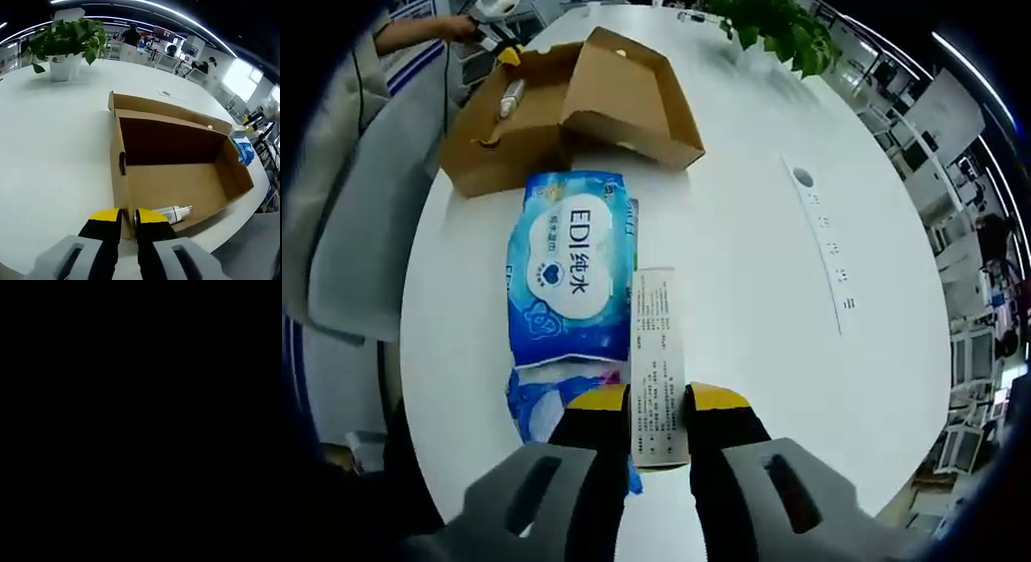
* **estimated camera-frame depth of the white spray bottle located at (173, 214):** 16 centimeters
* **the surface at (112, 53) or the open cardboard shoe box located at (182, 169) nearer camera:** the open cardboard shoe box located at (182, 169)
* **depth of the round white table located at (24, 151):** 17 centimeters
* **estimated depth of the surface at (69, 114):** 28 centimeters
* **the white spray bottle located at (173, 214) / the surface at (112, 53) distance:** 318 centimeters
